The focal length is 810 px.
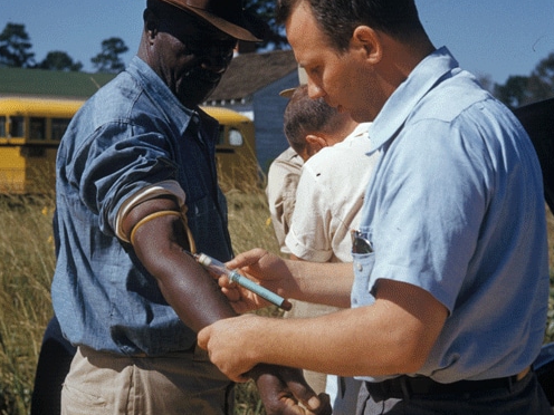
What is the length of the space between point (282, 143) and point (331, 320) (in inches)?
1172

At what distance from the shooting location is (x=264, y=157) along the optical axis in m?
30.8

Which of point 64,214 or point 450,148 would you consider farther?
point 64,214

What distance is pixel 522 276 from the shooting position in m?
1.75

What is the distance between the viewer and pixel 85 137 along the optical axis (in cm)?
237

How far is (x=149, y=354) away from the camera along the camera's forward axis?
2539 mm

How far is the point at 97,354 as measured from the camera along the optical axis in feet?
8.56

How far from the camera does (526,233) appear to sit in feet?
5.69

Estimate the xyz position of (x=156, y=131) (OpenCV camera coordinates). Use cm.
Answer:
(-37, -24, 249)

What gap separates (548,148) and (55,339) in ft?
7.53

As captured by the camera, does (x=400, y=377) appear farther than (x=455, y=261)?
Yes

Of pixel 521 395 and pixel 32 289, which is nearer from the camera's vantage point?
pixel 521 395

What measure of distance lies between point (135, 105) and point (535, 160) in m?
1.22

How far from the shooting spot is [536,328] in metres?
1.85

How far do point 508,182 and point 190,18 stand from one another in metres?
1.34

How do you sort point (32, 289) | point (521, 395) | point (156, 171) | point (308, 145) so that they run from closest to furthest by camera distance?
point (521, 395), point (156, 171), point (308, 145), point (32, 289)

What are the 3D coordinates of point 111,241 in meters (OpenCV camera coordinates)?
(-0.50, 0.10, 2.47)

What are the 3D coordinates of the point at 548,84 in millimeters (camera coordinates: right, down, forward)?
(14216, -6452, 42302)

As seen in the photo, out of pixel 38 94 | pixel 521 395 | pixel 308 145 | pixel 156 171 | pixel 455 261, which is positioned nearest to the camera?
pixel 455 261

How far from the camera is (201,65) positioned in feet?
8.77

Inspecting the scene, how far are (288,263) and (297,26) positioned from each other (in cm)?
80

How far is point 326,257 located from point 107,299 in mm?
821

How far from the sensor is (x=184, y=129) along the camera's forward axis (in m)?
2.64
